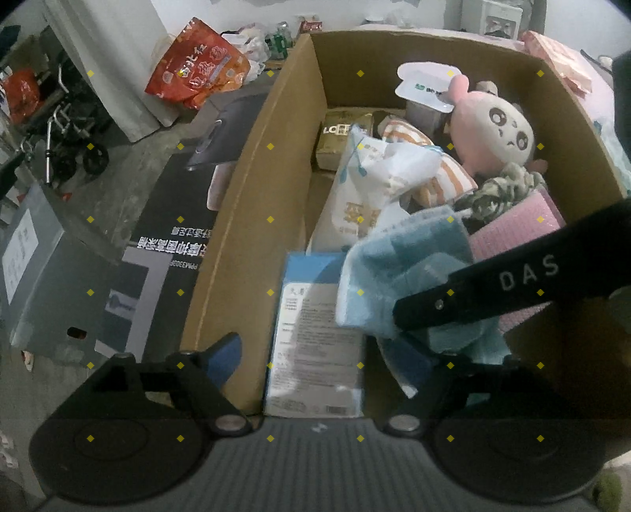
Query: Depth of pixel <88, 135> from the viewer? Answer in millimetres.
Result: 1118 millimeters
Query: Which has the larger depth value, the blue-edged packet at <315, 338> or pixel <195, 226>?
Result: pixel <195, 226>
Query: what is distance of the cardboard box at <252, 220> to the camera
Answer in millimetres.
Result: 189 millimeters
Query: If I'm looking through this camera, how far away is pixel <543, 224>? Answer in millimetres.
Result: 183 millimeters
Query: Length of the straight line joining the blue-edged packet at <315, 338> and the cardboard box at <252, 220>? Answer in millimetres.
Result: 100 millimeters
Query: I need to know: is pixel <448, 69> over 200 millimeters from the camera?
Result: yep
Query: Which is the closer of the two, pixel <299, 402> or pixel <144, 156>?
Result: pixel <299, 402>
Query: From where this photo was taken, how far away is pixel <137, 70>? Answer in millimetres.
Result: 976 millimeters
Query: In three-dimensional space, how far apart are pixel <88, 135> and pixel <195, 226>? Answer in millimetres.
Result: 1460 millimeters
